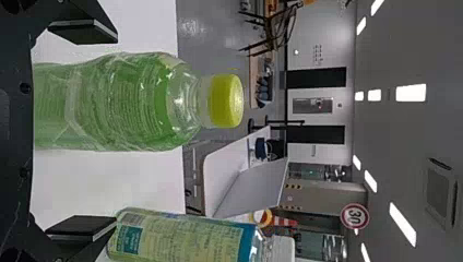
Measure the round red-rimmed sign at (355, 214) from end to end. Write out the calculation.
Actual size ≈ 45.5 cm
Edges: (355, 203), (355, 228)
Size in the image = 228 - 203 = 25 px
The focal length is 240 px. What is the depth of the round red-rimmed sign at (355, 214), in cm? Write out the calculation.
Depth = focal length × actual size / size in the image = 240 × 45.5 / 25 = 436.8 cm
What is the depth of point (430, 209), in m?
3.37
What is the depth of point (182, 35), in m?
2.35
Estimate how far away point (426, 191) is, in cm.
349.2
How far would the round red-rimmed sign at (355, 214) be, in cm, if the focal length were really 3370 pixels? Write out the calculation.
Depth = focal length × actual size / size in the image = 3370 × 45.5 / 25 = 6133.4 cm
